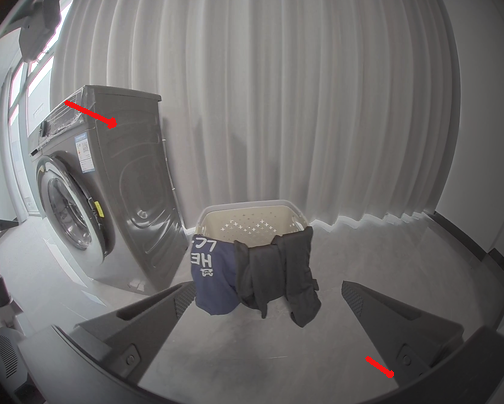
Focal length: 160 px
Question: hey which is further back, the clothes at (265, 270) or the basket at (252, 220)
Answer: the basket

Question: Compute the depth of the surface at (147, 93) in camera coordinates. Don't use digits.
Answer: fifty centimetres

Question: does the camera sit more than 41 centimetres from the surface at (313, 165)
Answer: yep

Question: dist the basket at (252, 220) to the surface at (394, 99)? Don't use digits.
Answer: one hundred nineteen centimetres

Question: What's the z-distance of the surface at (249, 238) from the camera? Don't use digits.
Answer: seventy-four centimetres

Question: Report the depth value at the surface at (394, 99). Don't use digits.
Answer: sixty-six centimetres

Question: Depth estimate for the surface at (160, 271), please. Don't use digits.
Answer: sixty-two centimetres

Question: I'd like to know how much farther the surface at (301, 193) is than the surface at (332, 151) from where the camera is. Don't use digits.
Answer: thirteen centimetres

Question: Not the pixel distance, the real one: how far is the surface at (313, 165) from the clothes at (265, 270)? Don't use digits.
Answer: sixty-seven centimetres

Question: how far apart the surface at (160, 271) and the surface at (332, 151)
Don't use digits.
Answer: one hundred eleven centimetres

